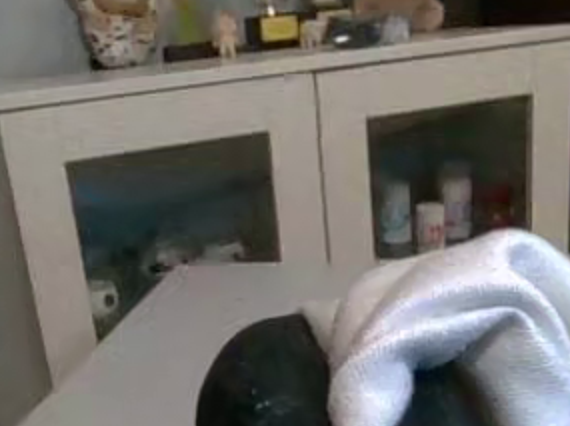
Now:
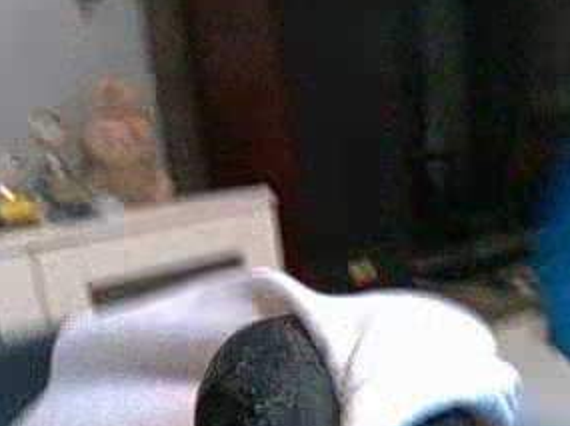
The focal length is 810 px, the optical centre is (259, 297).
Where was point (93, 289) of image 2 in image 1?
[369, 120]
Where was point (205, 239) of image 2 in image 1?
[492, 77]
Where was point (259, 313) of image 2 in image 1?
moved
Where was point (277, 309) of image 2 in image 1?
moved
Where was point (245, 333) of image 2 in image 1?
on the gripper
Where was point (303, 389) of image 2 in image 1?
on the gripper
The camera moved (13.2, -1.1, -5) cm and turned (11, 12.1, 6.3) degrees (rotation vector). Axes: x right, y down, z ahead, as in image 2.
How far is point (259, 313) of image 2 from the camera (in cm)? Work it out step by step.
In image 1: it moved, so can't triangulate
Estimated depth ~ 10.8 cm
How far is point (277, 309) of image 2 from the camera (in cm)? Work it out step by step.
In image 1: it moved, so can't triangulate
Estimated depth ~ 10.4 cm
